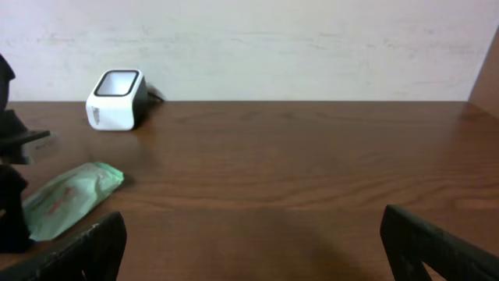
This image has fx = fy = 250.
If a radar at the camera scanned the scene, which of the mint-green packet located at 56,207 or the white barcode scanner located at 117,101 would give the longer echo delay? the white barcode scanner
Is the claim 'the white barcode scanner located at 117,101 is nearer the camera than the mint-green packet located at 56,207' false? yes
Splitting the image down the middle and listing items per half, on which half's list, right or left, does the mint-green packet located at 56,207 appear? left
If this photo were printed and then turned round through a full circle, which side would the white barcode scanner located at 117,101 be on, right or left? left
